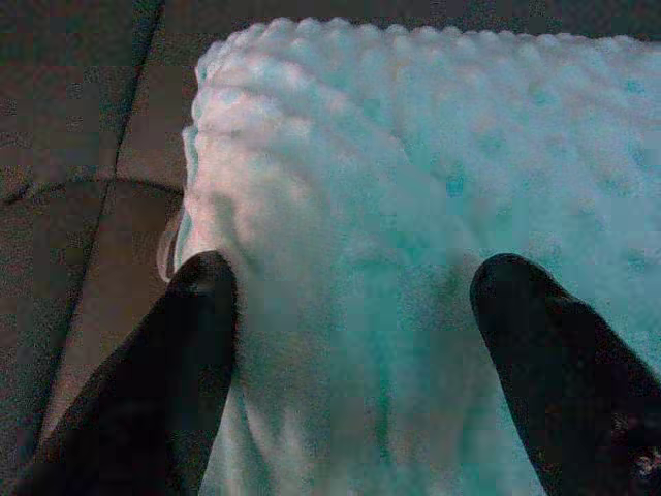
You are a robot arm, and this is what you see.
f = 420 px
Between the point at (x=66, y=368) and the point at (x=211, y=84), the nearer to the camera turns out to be the point at (x=211, y=84).
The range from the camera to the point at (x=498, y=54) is 16.6 centimeters.
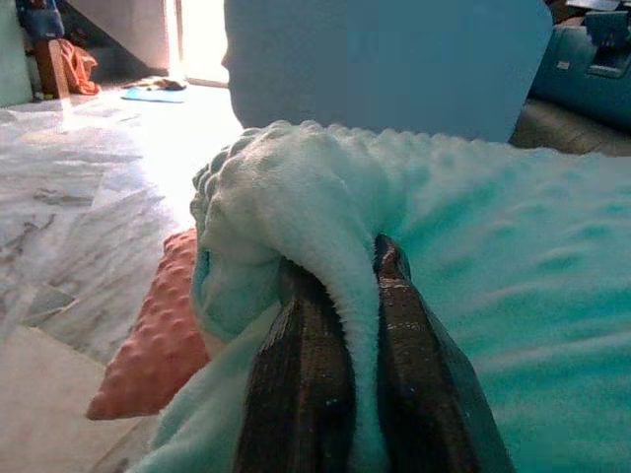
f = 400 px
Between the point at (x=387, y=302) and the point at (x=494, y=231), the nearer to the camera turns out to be the point at (x=387, y=302).
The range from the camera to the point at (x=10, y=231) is 104.8 centimeters.
